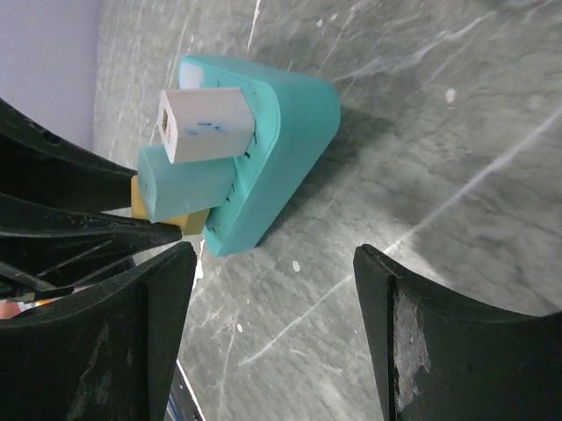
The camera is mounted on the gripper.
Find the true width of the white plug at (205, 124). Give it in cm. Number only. 4.1
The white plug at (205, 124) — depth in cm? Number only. 13.9
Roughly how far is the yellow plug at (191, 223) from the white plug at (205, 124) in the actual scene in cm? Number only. 9.6
